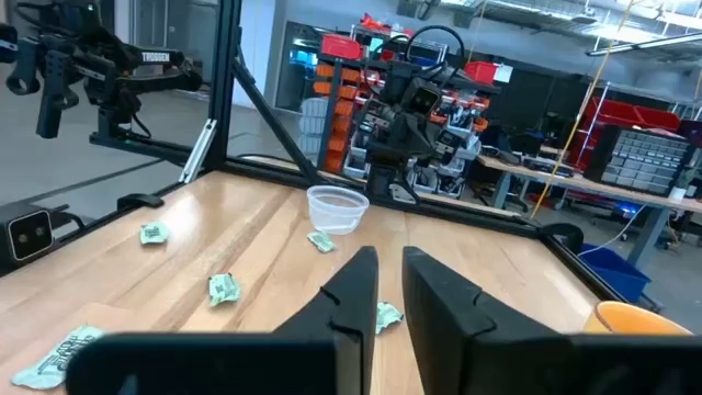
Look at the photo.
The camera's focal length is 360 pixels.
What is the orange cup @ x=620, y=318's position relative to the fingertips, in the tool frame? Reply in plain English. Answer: Head 22.1 centimeters right, 14.8 centimeters down and 15.4 centimeters forward.
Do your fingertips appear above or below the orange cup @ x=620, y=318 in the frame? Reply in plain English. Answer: In the frame, the fingertips are above the orange cup @ x=620, y=318.
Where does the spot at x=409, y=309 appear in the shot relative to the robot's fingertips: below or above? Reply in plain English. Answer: The spot at x=409, y=309 appears below the robot's fingertips in the shot.
